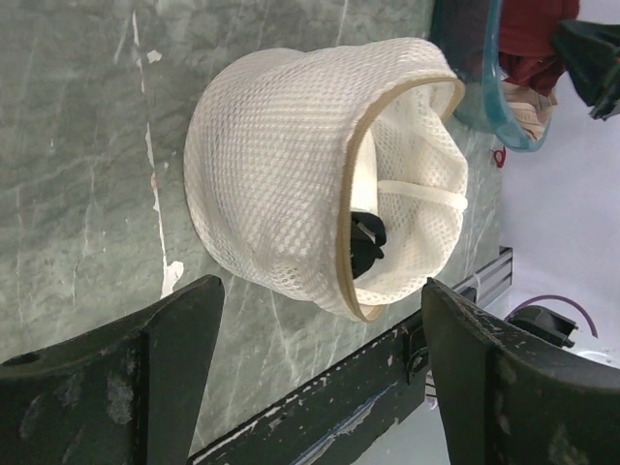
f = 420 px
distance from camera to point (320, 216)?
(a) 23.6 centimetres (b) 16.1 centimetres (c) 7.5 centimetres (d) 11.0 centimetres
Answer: b
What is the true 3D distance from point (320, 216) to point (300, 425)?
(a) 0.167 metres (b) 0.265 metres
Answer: b
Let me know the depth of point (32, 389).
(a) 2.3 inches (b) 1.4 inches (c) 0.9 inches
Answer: a
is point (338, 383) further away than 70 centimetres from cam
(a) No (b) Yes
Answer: a
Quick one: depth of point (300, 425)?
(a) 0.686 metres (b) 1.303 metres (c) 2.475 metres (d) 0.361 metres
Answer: d
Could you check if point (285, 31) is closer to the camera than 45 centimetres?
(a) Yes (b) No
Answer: a
